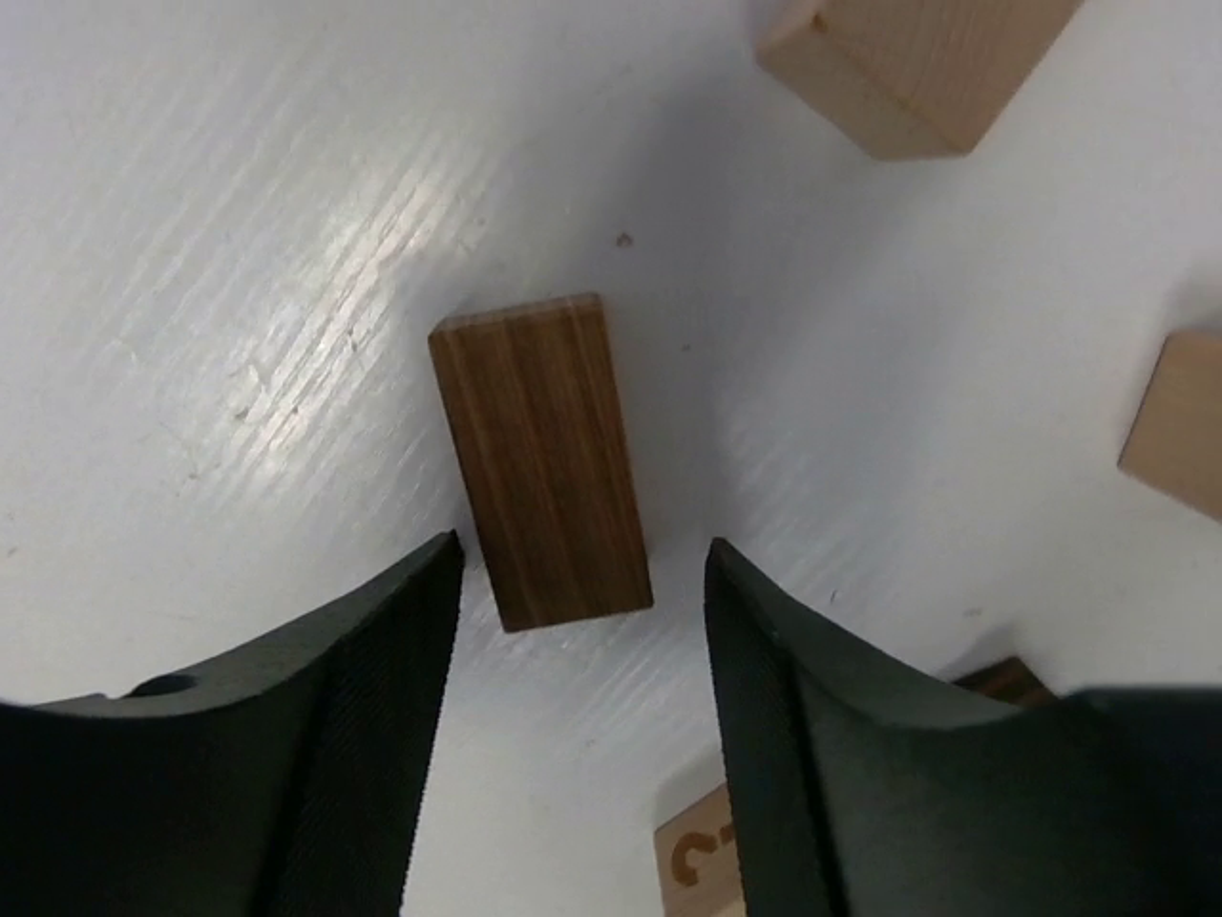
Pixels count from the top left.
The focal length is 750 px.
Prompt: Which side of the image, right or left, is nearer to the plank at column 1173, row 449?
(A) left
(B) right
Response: B

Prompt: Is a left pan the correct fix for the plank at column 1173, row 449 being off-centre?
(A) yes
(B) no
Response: B

